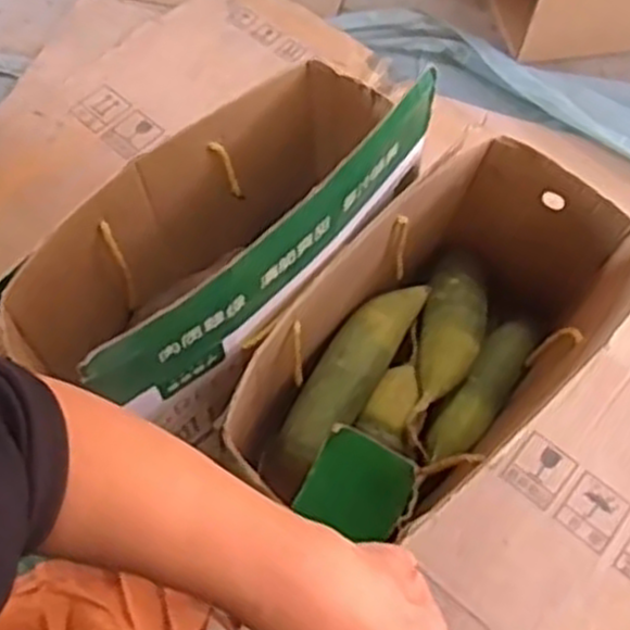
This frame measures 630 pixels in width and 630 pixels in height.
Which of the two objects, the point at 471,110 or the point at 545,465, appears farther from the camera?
the point at 471,110

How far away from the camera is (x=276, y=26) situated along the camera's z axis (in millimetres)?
1134

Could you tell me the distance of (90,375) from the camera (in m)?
0.520

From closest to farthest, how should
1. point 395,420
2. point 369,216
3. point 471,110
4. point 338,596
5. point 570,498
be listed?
point 338,596 → point 369,216 → point 395,420 → point 570,498 → point 471,110

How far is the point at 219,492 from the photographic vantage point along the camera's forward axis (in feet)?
1.205

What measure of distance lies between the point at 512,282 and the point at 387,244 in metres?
0.151

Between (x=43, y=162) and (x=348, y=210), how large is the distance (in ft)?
1.782

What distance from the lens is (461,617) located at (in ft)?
2.648

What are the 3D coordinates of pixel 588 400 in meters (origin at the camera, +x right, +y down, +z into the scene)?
(0.291, 0.089, 0.909)

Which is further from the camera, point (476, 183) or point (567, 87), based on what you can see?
point (567, 87)

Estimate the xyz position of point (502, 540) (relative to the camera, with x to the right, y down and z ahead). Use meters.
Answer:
(0.183, 0.219, 0.849)

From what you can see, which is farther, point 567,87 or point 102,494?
point 567,87

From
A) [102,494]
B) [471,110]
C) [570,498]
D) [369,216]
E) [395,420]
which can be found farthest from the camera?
[471,110]

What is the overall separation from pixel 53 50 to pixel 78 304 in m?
0.546

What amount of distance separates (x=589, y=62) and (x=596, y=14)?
3.85 inches

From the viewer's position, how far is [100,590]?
0.779 m

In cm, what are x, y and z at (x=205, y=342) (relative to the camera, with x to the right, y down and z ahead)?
(-7.8, 1.9, 60.0)

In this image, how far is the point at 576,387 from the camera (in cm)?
92.0

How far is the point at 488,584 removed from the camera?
2.731ft

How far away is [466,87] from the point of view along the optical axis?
1101mm

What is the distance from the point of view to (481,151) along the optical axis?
2.394ft

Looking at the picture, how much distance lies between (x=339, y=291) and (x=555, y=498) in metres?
0.331
